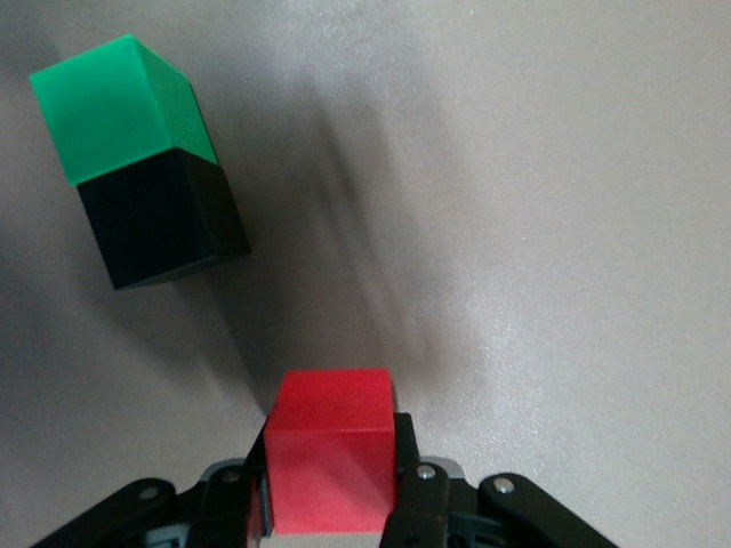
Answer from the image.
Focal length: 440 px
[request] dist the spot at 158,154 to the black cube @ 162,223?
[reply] 2.0 centimeters
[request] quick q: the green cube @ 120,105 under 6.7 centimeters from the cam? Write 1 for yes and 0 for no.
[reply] 0
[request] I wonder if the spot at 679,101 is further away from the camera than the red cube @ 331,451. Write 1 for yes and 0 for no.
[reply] 1
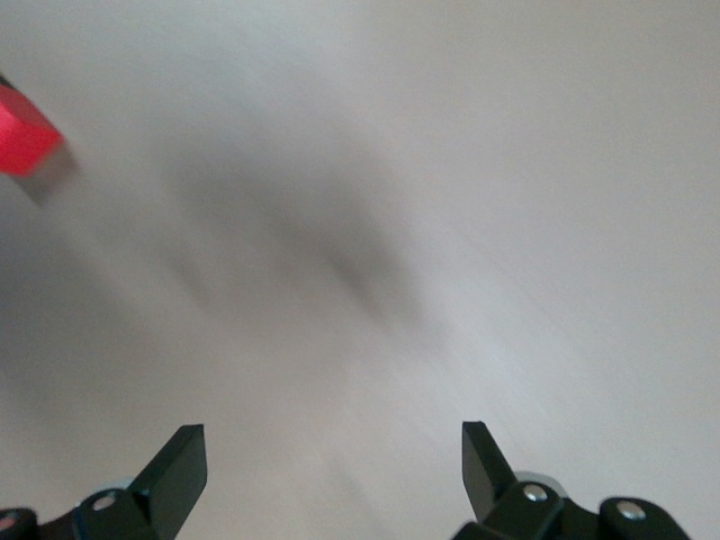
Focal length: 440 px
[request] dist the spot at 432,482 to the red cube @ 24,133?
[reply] 31.3 centimeters
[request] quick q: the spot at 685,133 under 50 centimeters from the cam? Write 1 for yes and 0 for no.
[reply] 1
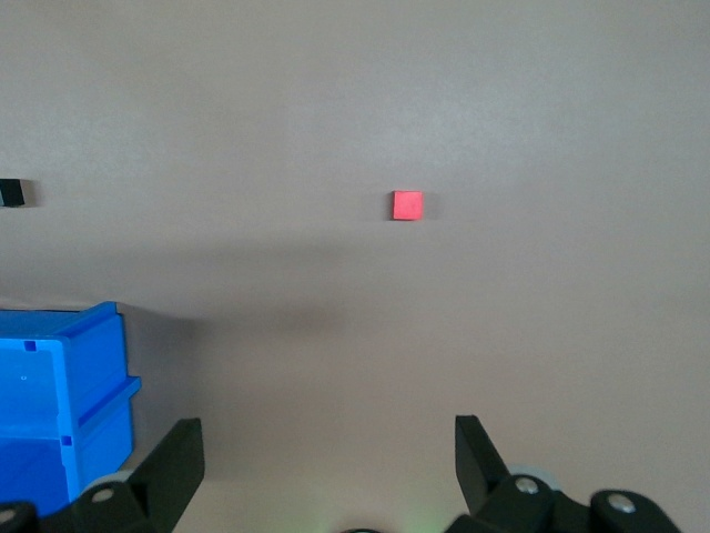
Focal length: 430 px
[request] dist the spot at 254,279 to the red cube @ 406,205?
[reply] 23.2 centimeters
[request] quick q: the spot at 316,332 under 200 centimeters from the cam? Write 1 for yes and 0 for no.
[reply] 1
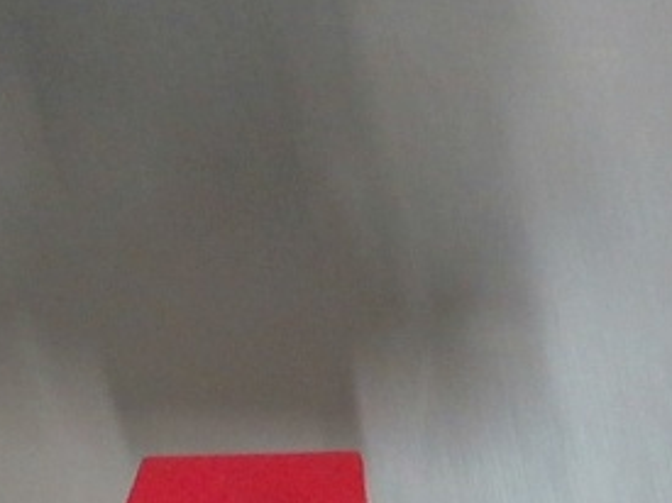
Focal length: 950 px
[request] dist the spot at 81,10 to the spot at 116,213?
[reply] 4.3 centimeters
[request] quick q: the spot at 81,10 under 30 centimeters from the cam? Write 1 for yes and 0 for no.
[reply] 1
